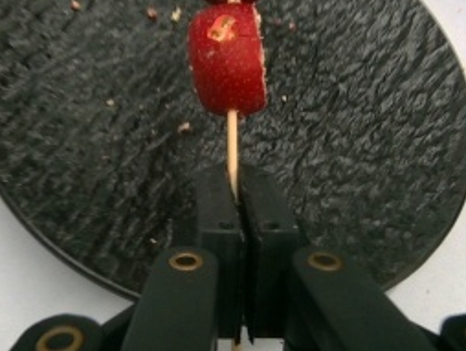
Tearing strips off a print of this image starting at its top, which of the thin wooden skewer at (232, 135) or the red fruit slice at (224, 37) is torn away first?
the red fruit slice
Suppose the gripper picks items starting from the bottom of the frame and working up. Which of the red fruit slice at (224, 37) or the thin wooden skewer at (232, 135) does it pick second?
the red fruit slice
